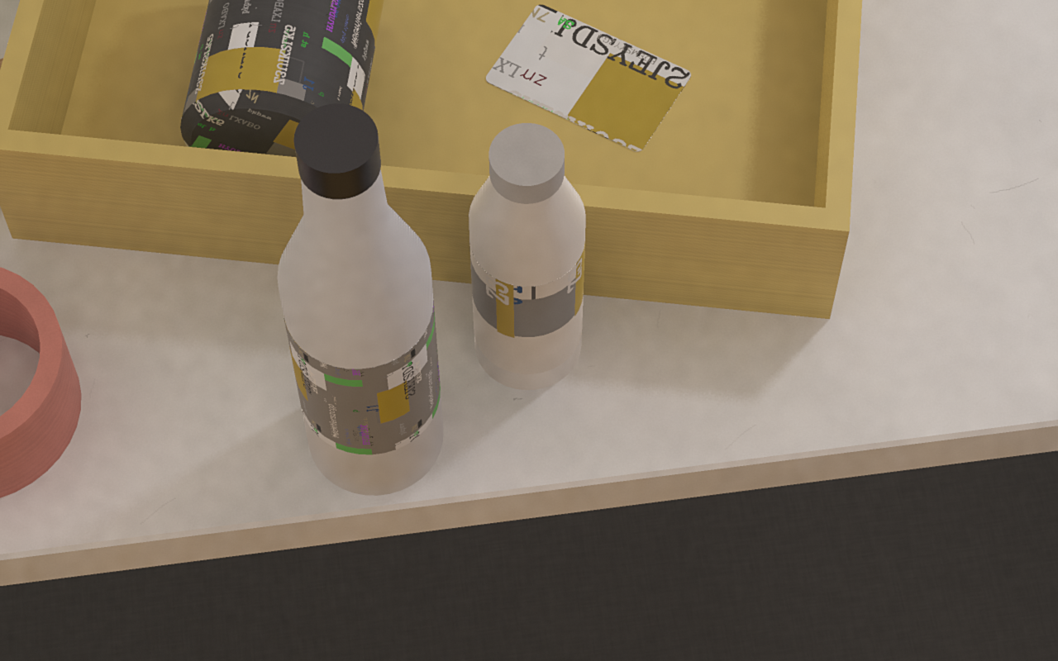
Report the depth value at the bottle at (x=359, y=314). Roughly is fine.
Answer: 868 mm
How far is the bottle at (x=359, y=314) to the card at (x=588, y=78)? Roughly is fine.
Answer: 277 mm
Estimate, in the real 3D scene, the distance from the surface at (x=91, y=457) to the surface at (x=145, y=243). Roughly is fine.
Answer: 108 mm
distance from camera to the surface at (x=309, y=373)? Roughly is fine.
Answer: 915 mm
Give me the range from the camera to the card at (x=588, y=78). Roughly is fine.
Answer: 1102 mm
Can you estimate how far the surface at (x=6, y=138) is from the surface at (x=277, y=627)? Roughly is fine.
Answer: 1034 mm
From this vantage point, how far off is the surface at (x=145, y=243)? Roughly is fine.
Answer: 1052 mm
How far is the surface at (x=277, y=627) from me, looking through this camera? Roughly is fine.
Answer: 1976 mm
